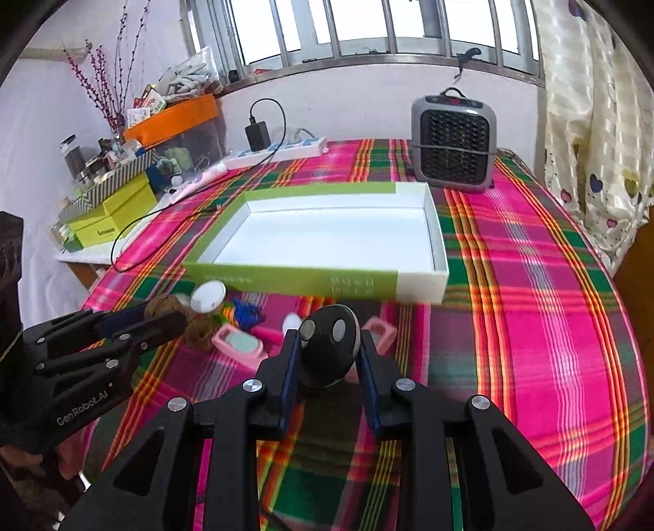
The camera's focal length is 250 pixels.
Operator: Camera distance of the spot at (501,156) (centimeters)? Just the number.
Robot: 40.9
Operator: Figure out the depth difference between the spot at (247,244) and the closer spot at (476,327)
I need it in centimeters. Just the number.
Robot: 12.4
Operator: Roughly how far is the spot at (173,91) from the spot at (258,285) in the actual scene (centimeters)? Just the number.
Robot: 59.3
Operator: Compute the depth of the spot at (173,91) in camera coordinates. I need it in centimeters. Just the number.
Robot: 41.3
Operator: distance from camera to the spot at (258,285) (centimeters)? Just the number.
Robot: 21.9
